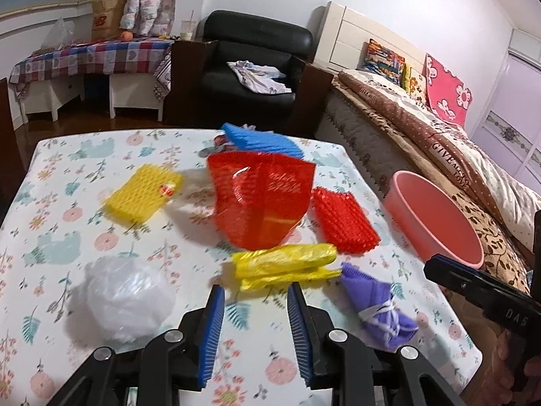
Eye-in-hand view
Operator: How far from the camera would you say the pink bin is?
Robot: 41.2 centimetres
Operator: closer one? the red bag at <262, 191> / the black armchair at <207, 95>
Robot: the red bag
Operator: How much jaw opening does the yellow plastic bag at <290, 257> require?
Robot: 2.2 centimetres
